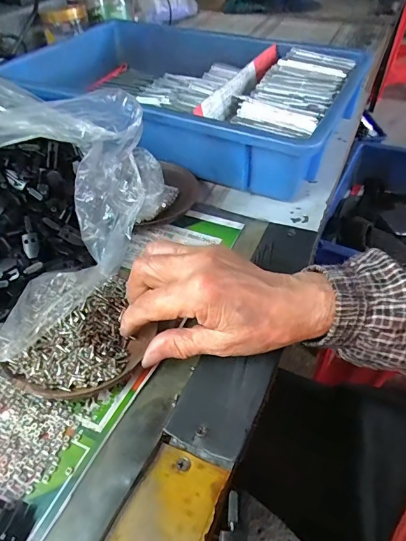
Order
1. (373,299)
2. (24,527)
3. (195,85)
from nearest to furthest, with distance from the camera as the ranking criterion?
(24,527)
(373,299)
(195,85)

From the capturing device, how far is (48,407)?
0.842ft

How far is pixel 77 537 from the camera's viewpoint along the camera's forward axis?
20.4 cm

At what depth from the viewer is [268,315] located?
24.2 centimetres

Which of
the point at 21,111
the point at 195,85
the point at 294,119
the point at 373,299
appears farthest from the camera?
the point at 195,85

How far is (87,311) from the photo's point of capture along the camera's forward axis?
277 millimetres

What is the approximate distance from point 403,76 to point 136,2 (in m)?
1.71

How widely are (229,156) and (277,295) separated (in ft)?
0.69

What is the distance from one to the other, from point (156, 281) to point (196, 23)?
966 millimetres

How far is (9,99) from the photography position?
1.018 ft

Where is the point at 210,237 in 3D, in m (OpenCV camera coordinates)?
(0.007, -0.032, 0.382)

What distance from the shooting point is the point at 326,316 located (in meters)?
0.25

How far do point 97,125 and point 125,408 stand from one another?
207mm

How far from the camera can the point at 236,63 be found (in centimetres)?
62.6

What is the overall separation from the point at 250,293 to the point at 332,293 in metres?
0.06

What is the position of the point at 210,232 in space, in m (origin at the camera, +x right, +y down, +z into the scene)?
(0.008, -0.037, 0.387)

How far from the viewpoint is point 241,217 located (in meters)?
0.41

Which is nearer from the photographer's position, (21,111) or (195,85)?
(21,111)

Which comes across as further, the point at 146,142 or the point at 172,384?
the point at 146,142

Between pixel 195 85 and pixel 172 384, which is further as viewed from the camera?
pixel 195 85

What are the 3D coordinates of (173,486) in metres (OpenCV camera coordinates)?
(-0.017, 0.126, 0.223)

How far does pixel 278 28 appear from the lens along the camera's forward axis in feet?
3.11

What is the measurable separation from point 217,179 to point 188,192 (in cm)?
3.9
